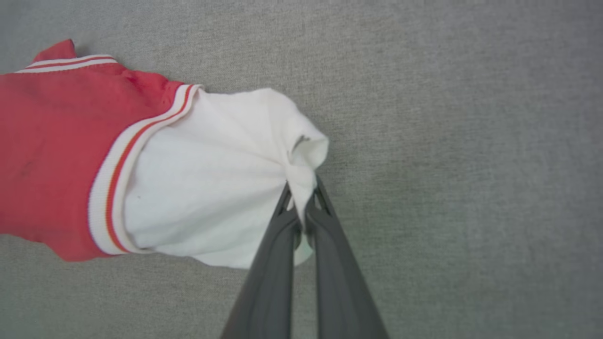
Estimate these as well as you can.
the point at (122,120) vs the point at (430,261) closest	the point at (430,261)
the point at (176,111) distance to camera	14 centimetres
the point at (342,22) observed depth	14 centimetres
the point at (394,194) depth from viewpoint	13 centimetres
the point at (545,203) distance from lens	11 centimetres
distance camera to the point at (213,313)	14 centimetres
the point at (545,203) to the point at (394,194) straight line	7 centimetres
